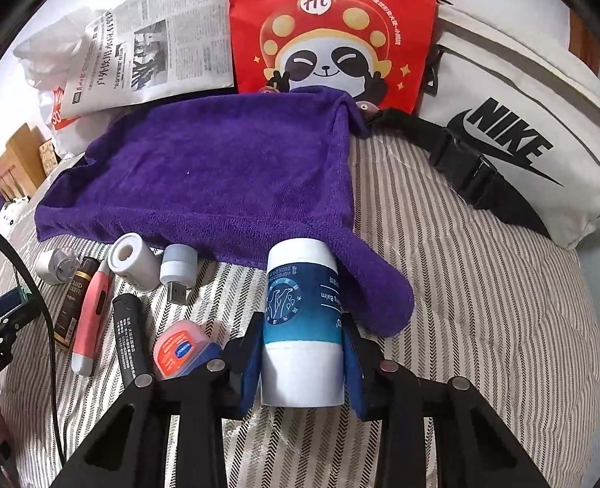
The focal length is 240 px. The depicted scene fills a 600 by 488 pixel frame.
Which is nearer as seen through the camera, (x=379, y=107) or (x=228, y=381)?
(x=228, y=381)

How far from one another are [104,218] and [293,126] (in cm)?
20.5

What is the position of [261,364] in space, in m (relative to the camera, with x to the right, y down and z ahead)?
(-0.016, 0.049, 0.091)

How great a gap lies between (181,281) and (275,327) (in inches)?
2.72

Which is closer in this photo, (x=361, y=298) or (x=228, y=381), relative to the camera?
(x=228, y=381)

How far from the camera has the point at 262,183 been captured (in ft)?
0.629

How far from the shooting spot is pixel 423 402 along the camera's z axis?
0.058m

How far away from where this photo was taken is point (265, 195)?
18.3 cm

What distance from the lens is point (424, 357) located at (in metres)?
0.112

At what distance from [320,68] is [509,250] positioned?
0.268m

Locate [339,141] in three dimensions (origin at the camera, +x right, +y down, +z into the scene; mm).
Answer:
(31, -82, 180)

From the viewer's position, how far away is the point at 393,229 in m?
0.169

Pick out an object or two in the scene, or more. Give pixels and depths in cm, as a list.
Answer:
- blue-and-white balm stick (302,329): 8.9 cm

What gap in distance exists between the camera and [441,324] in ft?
0.402

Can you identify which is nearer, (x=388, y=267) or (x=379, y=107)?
(x=388, y=267)

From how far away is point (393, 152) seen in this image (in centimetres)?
23.4

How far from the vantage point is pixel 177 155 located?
0.228m

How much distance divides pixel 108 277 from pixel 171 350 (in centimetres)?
9.6
